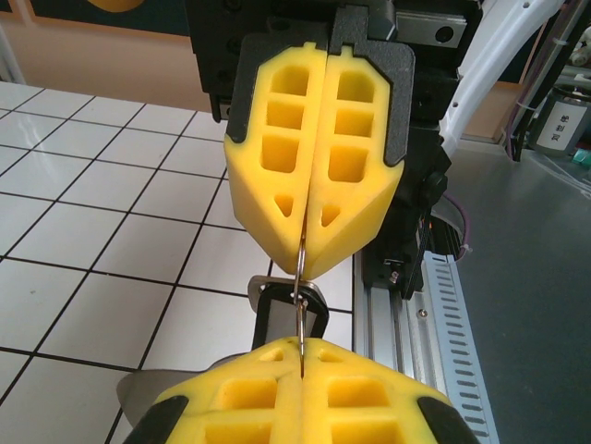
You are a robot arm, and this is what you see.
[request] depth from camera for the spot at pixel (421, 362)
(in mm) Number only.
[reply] 366
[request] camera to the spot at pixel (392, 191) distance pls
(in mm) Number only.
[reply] 103
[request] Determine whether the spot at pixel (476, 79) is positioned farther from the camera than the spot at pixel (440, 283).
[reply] No.
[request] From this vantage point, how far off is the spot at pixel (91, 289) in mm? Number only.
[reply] 392
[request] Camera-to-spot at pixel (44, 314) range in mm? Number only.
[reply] 366
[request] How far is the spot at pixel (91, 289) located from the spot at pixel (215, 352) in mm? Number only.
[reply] 157
